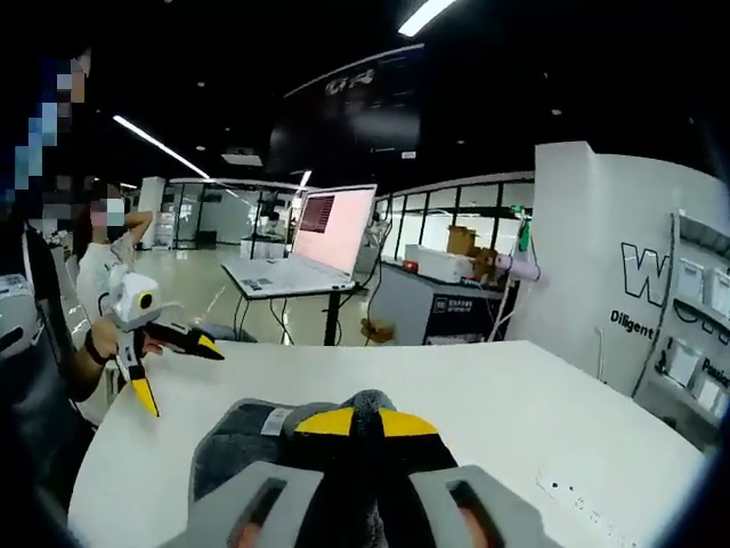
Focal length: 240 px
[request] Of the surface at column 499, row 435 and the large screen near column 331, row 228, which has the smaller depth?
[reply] The surface at column 499, row 435
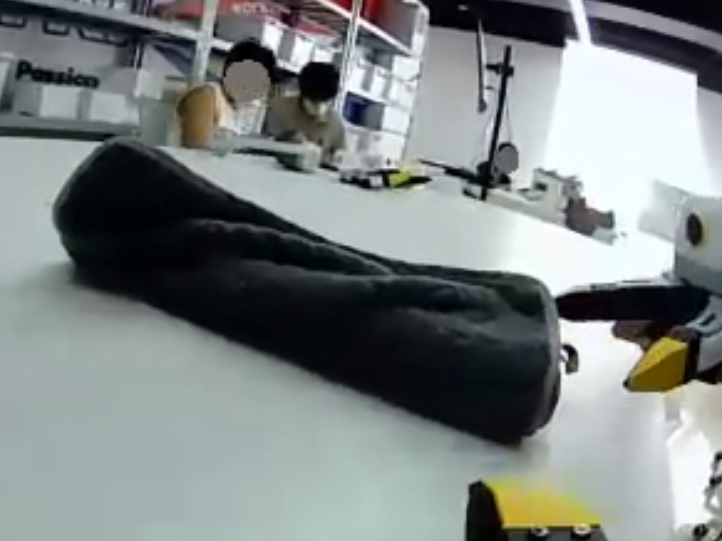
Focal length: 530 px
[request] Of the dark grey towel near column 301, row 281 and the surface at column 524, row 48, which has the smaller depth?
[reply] The dark grey towel near column 301, row 281
